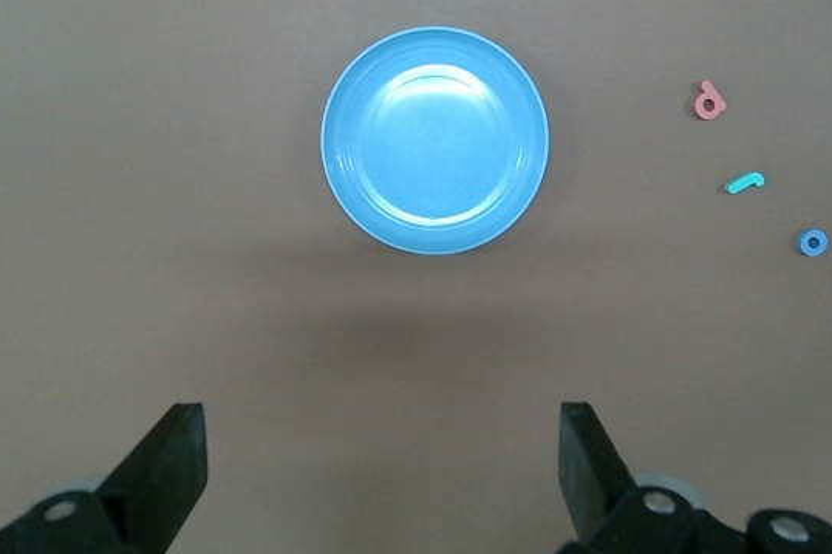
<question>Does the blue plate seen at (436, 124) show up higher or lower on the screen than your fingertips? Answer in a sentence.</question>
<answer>In the photo, the blue plate seen at (436, 124) appears higher than the fingertips.</answer>
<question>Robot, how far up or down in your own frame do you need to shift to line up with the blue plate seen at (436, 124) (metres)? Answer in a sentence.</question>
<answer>Aligning the fingers with the blue plate, as seen in the wrist camera, takes a vertical move of 0.087 m up.</answer>
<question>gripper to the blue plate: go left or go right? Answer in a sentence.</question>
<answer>The side of the gripper that the blue plate is on is the right.</answer>
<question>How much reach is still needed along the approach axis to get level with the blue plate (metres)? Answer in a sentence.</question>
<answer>In the pointing direction, the distance still to close between the jaws and the blue plate is 0.383 m.</answer>
